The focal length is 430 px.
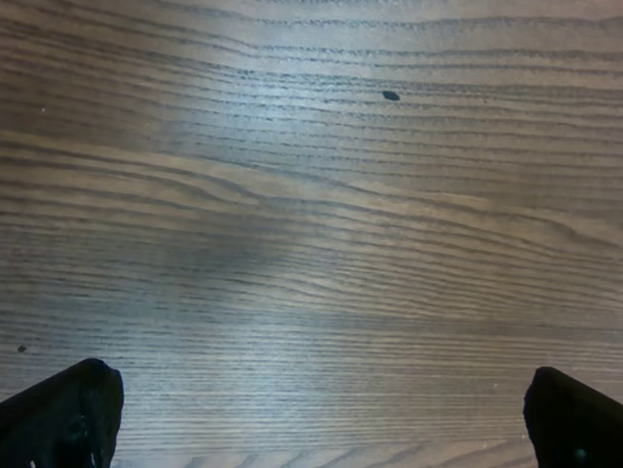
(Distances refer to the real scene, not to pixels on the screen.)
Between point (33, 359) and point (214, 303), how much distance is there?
0.278 feet

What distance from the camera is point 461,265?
243mm

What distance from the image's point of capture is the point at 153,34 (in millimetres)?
171

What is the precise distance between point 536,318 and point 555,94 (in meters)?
0.138

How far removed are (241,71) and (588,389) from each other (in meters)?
0.165

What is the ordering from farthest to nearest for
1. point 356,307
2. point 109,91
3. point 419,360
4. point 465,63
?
point 419,360 → point 356,307 → point 465,63 → point 109,91

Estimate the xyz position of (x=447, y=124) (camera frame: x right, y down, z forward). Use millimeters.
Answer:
(68, -55, 214)

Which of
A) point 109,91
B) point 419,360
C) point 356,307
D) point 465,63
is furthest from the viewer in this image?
point 419,360

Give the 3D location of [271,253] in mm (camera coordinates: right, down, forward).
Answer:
(-19, 10, 212)

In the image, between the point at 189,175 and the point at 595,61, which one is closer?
the point at 189,175

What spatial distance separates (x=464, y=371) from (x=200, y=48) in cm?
23.6

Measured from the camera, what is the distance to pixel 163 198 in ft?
0.627

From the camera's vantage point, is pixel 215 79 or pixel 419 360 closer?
pixel 215 79

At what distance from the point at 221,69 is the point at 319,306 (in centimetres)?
12.5

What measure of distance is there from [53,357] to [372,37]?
20.8cm

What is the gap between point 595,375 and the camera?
0.993 feet

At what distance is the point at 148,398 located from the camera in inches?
8.63

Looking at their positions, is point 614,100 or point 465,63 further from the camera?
point 614,100

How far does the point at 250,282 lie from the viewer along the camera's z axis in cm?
21.4

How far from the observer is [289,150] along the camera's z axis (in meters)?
0.199

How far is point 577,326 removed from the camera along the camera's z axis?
283 millimetres

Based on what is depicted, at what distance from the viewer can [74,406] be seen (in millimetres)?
83

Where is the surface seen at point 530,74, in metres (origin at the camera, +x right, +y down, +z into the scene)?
(0.113, -0.083, 0.218)
